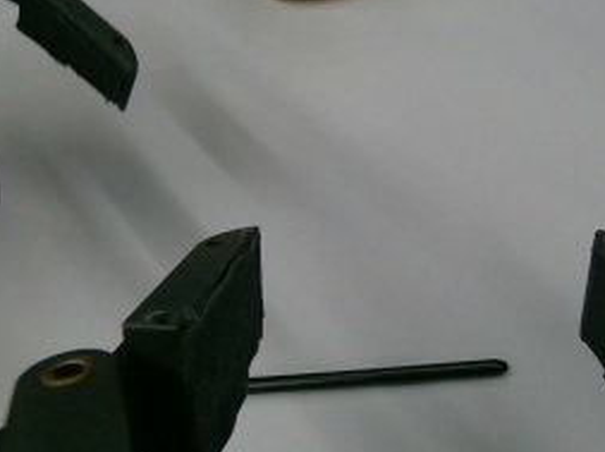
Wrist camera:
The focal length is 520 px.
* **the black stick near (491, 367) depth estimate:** 179 mm
